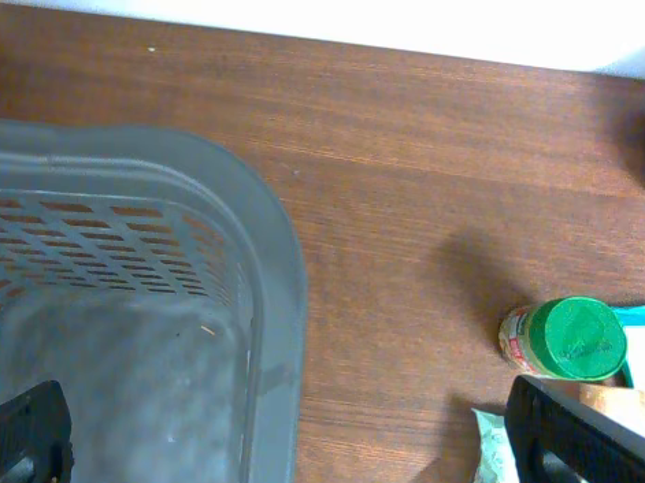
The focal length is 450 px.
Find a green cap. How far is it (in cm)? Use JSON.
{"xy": [577, 330], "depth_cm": 35.5}
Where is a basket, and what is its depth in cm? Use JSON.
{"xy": [77, 255], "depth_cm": 30.1}
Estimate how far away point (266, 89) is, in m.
0.505
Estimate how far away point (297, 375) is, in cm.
15.1
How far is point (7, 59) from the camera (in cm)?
51.4
